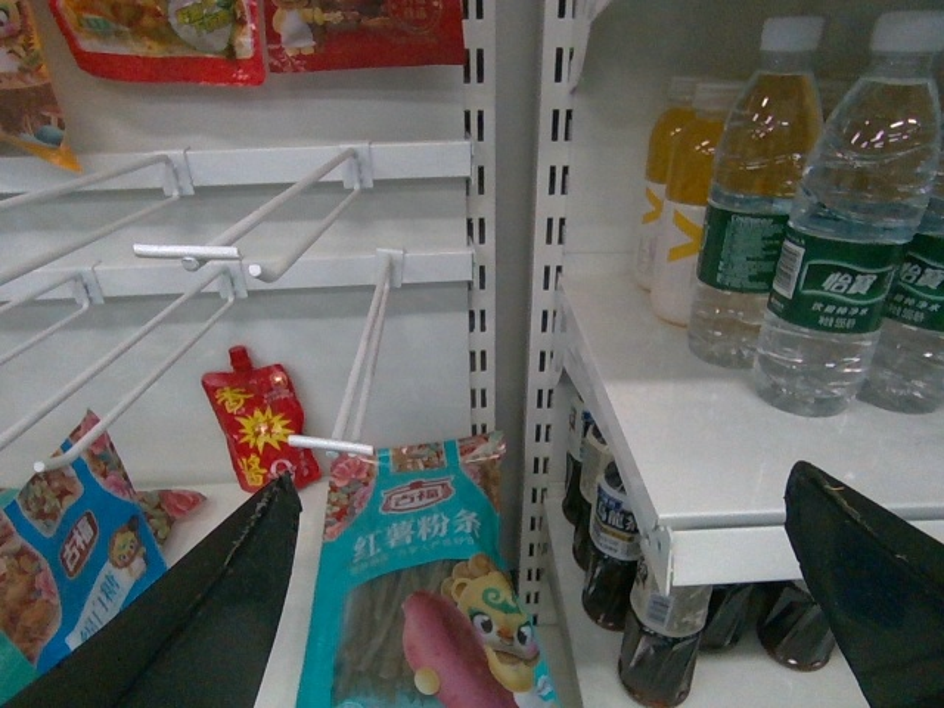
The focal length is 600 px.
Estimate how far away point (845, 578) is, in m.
0.087
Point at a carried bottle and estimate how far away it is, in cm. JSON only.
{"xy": [863, 192], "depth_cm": 31.1}
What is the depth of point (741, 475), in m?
0.335
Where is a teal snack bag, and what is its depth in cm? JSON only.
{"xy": [421, 626], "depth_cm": 46.2}
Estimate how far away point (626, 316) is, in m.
0.512
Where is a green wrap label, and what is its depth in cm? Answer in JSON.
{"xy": [831, 283], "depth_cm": 33.4}
